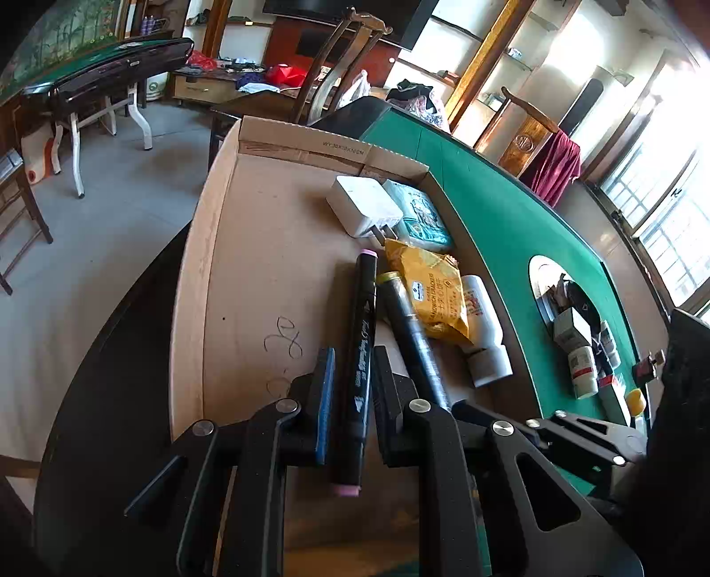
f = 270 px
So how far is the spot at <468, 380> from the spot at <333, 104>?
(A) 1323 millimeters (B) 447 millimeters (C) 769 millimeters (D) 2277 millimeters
A

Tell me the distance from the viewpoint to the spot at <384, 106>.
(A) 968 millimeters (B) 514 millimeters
B

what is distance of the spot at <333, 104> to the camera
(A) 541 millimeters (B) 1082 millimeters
B

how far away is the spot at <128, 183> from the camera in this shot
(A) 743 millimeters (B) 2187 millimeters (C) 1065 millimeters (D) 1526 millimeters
C

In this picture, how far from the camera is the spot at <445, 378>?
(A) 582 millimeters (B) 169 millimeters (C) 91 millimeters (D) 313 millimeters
B

